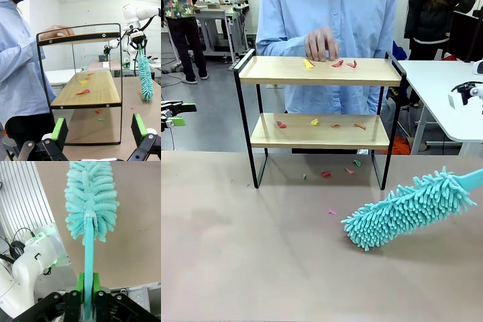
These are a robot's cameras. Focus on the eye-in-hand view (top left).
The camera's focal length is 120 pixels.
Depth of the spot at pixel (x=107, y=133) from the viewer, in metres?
0.416

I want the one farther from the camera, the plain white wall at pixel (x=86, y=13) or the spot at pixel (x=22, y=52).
plain white wall at pixel (x=86, y=13)

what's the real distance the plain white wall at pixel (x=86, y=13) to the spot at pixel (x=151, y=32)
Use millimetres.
2062

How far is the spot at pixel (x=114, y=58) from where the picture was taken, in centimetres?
339.1

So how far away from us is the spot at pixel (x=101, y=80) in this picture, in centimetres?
51.4

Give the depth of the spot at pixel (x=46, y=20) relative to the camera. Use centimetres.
234.8

